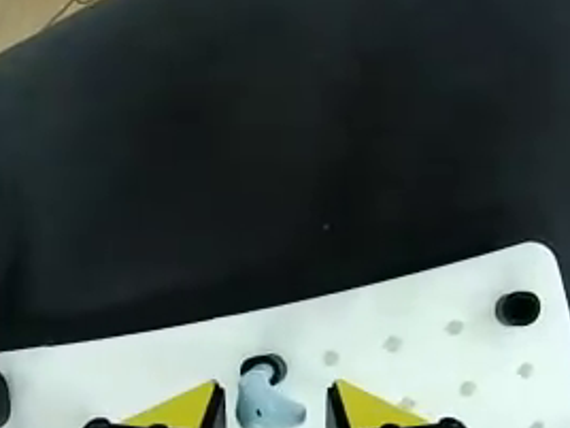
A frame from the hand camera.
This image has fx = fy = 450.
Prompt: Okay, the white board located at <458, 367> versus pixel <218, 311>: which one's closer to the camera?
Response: The white board located at <458, 367>

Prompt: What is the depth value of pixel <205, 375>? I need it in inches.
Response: 5.5 in

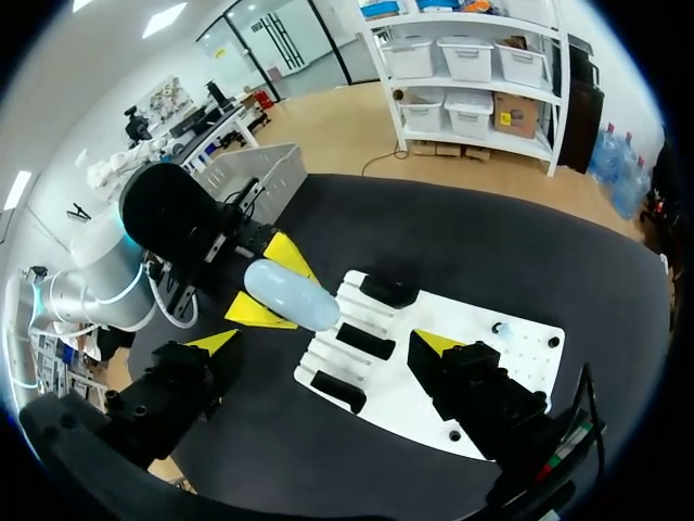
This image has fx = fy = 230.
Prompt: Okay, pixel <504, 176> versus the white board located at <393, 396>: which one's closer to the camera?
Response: The white board located at <393, 396>

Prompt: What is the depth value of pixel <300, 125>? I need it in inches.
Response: 99.0 in

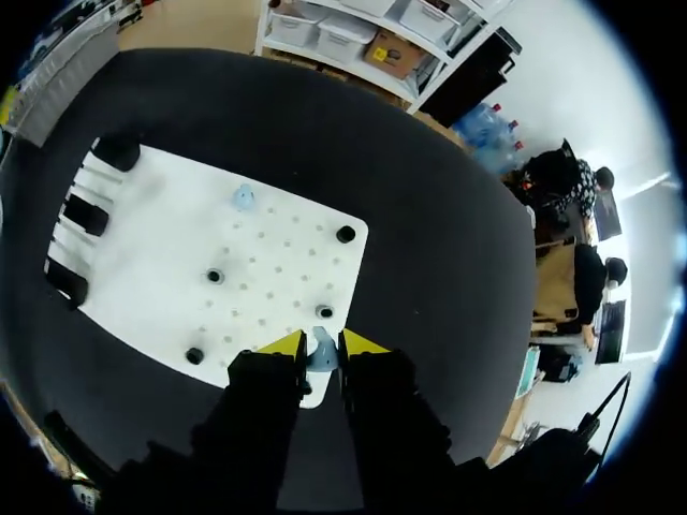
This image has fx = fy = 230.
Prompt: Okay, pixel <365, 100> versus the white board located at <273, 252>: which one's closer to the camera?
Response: The white board located at <273, 252>

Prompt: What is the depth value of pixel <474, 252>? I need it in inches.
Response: 9.2 in

